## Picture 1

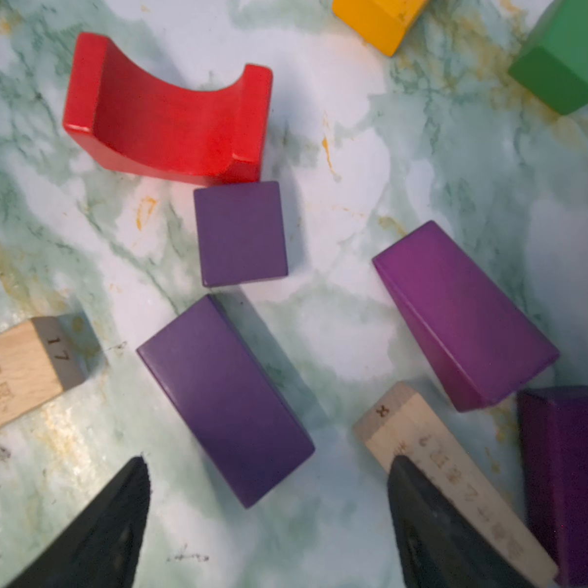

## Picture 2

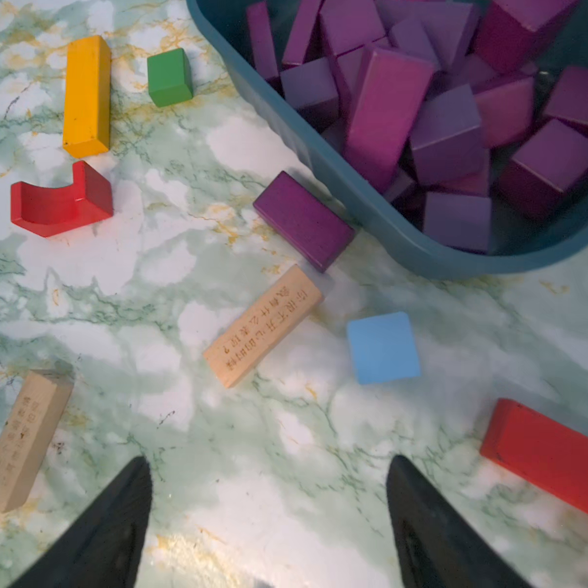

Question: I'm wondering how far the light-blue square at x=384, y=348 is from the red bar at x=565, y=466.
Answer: 94mm.

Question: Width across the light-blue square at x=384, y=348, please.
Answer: 31mm.

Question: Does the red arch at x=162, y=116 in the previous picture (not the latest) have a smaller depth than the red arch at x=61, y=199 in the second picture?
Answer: Yes.

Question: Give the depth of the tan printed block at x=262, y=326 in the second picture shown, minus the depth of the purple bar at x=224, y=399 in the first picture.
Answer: 81mm.

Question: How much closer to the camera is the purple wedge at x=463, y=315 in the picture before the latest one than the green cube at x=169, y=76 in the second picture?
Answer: 120mm.

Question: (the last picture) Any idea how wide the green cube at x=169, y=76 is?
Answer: 32mm.

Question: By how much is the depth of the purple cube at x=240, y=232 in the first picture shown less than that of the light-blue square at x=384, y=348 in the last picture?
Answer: 51mm.

